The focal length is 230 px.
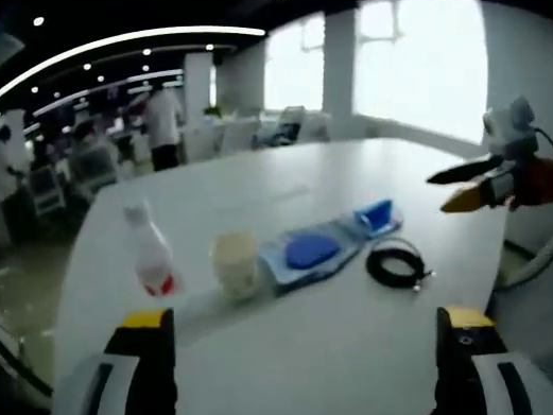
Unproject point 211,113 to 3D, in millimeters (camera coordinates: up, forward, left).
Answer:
(1522, 3342, 1076)

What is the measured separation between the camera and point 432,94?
5.772 feet

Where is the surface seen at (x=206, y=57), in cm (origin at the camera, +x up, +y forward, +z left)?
(372.5, 457.1, 186.1)

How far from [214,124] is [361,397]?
331.9 centimetres

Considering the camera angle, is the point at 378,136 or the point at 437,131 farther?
the point at 378,136

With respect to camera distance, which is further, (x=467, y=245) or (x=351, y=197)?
(x=351, y=197)

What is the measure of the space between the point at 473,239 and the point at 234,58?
608.5 centimetres

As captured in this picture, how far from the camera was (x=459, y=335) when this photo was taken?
58 millimetres

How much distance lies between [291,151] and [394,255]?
911mm

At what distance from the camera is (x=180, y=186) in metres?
0.754

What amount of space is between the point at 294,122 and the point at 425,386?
2.978 meters

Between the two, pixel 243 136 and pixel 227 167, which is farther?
pixel 243 136

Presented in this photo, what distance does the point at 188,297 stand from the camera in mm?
312

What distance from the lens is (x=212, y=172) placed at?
0.882 metres

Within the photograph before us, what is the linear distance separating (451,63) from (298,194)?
7.744 feet

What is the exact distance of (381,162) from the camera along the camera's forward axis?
3.258ft

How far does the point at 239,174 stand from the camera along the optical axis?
0.839 meters

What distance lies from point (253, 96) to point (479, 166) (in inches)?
199.89

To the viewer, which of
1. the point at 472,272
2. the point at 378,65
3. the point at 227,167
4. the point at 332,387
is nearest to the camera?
the point at 332,387

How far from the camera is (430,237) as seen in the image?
427mm

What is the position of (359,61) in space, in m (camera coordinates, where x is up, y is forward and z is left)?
(1.951, 2.375, -1.019)

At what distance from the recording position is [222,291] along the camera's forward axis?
327 millimetres

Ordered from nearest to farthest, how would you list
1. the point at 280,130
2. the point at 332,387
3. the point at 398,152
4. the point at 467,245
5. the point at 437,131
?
the point at 332,387 → the point at 467,245 → the point at 398,152 → the point at 437,131 → the point at 280,130
